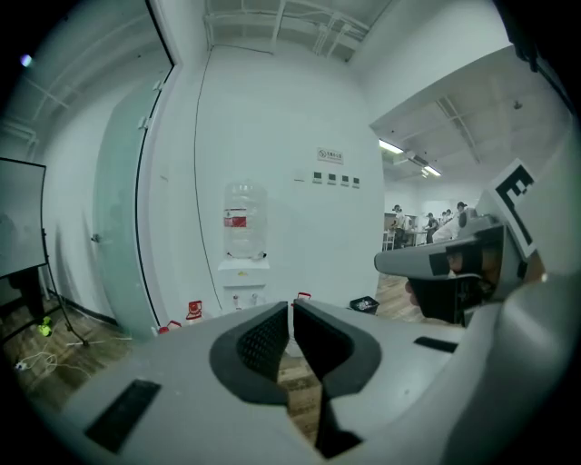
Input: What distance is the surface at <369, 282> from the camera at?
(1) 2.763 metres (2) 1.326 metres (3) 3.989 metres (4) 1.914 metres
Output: (2) 1.326 metres
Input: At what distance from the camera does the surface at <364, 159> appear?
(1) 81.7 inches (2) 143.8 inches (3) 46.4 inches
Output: (3) 46.4 inches
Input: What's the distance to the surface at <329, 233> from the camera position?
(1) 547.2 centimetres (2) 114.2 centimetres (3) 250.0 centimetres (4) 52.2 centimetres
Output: (2) 114.2 centimetres
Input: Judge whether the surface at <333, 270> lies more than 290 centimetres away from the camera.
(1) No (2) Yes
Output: (1) No
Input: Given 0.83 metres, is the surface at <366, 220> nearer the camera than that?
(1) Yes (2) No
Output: (2) No
